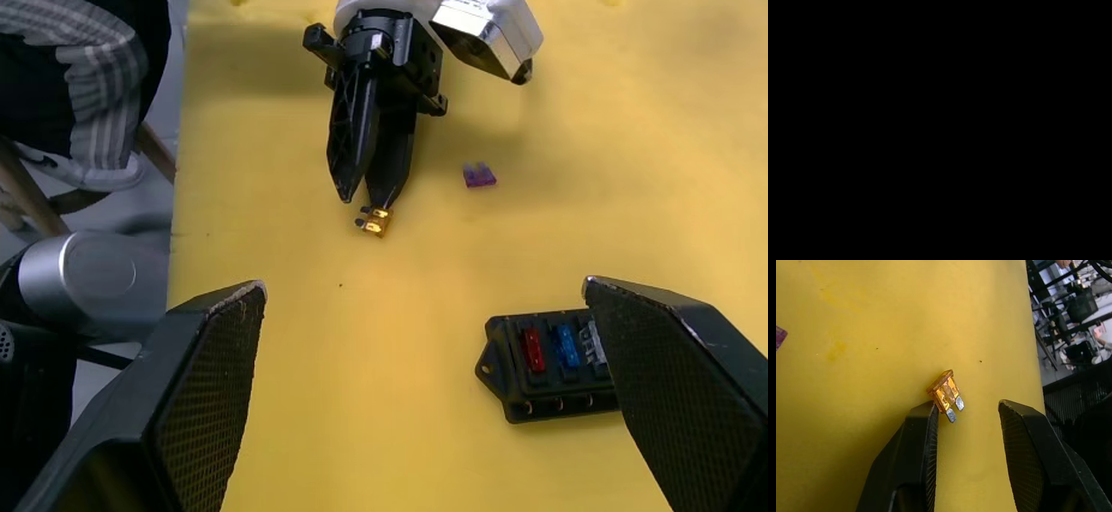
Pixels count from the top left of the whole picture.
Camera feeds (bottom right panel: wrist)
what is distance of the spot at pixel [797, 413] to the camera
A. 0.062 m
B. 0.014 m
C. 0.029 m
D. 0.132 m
A
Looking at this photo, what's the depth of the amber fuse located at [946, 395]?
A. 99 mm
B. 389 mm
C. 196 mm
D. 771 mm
A
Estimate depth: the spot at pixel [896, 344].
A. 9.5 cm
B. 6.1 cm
A
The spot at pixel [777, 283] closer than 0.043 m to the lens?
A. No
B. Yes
A
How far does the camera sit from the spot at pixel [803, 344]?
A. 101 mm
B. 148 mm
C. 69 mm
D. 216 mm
C
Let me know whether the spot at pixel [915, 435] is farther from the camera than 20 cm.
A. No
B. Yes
A
